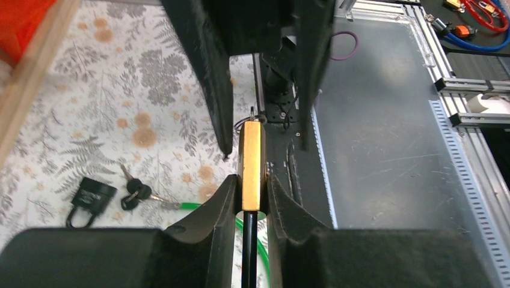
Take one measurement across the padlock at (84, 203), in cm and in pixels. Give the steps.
True size ≈ 5.0 cm
Edges: (73, 198), (101, 212)
Size in the image = √((101 − 73)² + (212 − 198)²) = 31 px
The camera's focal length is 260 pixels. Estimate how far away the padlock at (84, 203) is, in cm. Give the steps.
Depth = focal length × true size ÷ size in the image = 260 × 5.0 ÷ 31 = 41.9 cm
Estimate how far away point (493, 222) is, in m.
0.575
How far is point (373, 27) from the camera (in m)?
0.766
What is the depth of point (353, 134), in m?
0.600
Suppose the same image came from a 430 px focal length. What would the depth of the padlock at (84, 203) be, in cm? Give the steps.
Depth = focal length × true size ÷ size in the image = 430 × 5.0 ÷ 31 = 69.4 cm
